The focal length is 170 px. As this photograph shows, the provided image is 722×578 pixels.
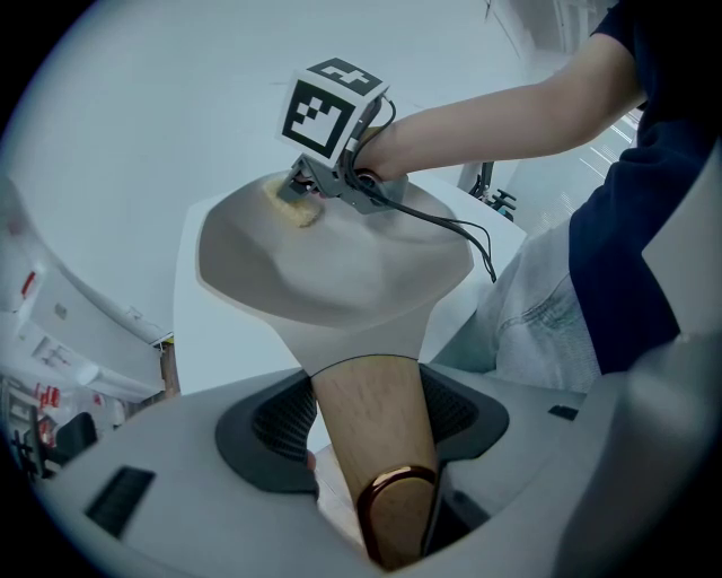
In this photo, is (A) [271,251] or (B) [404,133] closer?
(B) [404,133]

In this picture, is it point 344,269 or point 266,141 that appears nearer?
point 344,269

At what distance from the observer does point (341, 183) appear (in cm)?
15.4

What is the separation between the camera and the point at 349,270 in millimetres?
242

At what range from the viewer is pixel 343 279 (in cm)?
23.2

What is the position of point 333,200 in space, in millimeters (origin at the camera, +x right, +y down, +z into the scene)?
(-53, -155, 281)

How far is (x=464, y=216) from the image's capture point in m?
0.442

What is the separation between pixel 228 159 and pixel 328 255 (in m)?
0.677

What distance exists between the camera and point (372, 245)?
0.276 metres

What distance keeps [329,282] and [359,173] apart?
0.137 m

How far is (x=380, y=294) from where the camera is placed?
0.731ft

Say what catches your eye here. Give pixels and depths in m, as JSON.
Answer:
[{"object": "pan", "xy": [328, 271], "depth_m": 0.236}]

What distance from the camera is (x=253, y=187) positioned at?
0.705ft

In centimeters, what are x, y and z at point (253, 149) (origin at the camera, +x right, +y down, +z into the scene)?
(-43.3, -54.4, 49.0)

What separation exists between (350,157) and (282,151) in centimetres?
71.3

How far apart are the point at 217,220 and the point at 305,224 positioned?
0.132m

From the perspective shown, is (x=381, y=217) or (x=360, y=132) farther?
(x=381, y=217)

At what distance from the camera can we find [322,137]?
107 mm
